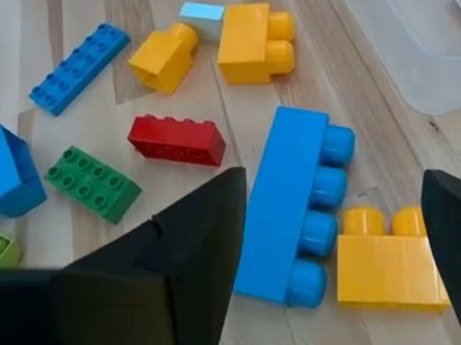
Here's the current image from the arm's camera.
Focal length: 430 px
**On the screen, to get to the yellow brick seen at column 389, row 261, which vertical direction does the long blue brick seen at column 295, row 203 need to take?**
down

**Horizontal direction for moving the long blue brick seen at column 295, row 203 to the yellow brick seen at column 389, row 261? (left/right)**
right

